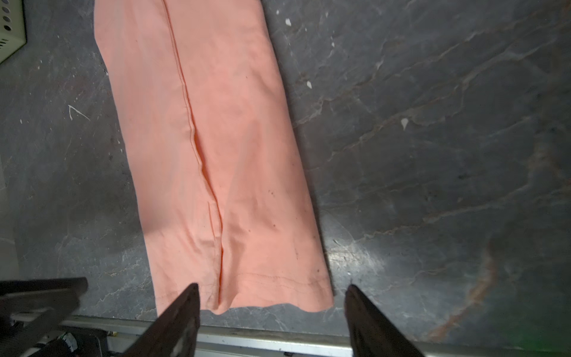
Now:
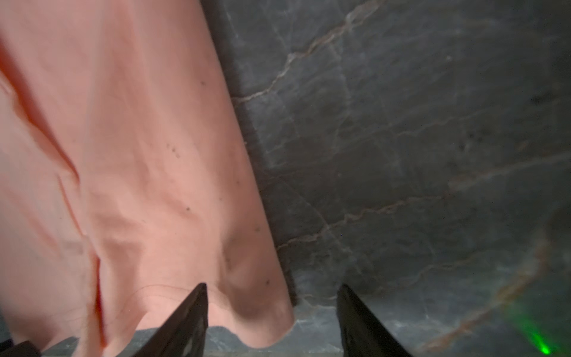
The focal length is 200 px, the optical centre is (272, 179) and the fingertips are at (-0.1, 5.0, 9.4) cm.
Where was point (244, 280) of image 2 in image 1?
[305, 267]
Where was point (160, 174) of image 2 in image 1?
[262, 205]
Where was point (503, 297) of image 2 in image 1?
[474, 297]
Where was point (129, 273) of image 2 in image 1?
[236, 261]
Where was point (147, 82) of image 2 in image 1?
[265, 162]
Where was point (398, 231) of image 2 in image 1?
[397, 246]
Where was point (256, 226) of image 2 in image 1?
[313, 235]
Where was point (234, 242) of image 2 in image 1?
[301, 243]
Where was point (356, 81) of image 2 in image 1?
[366, 164]
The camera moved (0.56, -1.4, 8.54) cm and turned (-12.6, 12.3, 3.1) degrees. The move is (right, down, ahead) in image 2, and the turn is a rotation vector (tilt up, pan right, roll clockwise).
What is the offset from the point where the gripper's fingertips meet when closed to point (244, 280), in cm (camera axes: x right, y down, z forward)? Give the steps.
Match in image 1: (305, 267)
Lens distortion: small
With the camera's turn undone = (305, 267) rotated by (12.6, -12.3, -3.1) degrees = (264, 217)
Shift in y = 217 - 280 = -63 px
Pixels from centre = 217 - 179 = 38 px
Depth = (focal length · move down - pixels from centre · move ahead) / shift = (200 · (-1.4) - 38 · 8.54) / (-63) = (-280 - 324.52) / (-63) = -604.52 / (-63) = 9.6 cm
Right of the camera ≈ -1.3 cm
Down from the camera ≈ 4.5 cm
Offset = (right, down, depth) - fingertips = (-1.3, 4.5, 9.6) - (-0.1, 5.0, 9.4) = (-1.2, -0.5, 0.2) cm
Between the fingers? yes
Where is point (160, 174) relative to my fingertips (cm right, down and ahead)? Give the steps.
Match in image 1: (262, 205)
Lens distortion: small
With the camera's turn undone = (262, 205) rotated by (12.6, -12.3, -3.1) degrees = (218, 163)
Shift in x = 218 - 160 = 58 px
Pixels from centre = 218 - 272 = -54 px
Depth = (focal length · move right - pixels from centre · move ahead) / shift = (200 · 0.56 - (-54) · 8.54) / 58 = (112 - (-461.16)) / 58 = 573.16 / 58 = 9.9 cm
Right of the camera = (x - centre x) · depth / focal length = (160 - 272) · 9.9 / 200 = -5.5 cm
Down from the camera = (y - centre y) · depth / focal length = (174 - 179) · 9.9 / 200 = -0.2 cm
Offset = (right, down, depth) - fingertips = (-5.5, -0.2, 9.9) - (-0.1, 5.0, 9.4) = (-5.4, -5.2, 0.5) cm
Between the fingers? no
